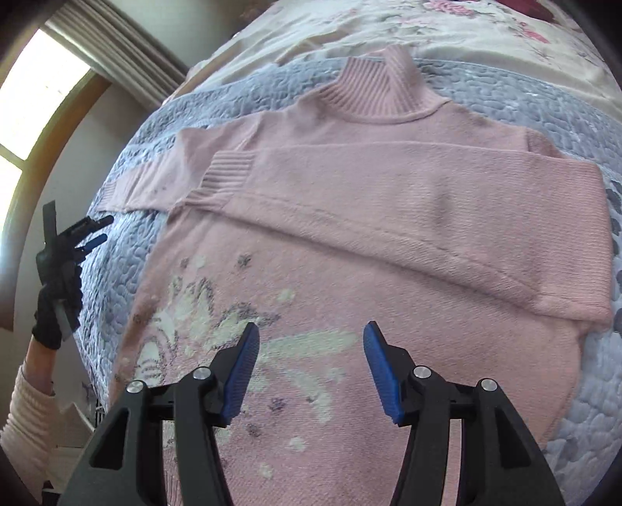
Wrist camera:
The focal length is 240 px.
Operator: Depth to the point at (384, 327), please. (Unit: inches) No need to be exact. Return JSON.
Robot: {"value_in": 6}
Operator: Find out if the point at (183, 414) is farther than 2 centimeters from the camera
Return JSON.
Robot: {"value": true}
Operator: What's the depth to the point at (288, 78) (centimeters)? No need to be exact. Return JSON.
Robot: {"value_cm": 30}
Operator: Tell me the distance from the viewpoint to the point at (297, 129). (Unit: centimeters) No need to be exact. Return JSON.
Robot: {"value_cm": 26}
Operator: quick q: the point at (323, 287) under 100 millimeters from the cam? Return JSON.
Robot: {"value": false}
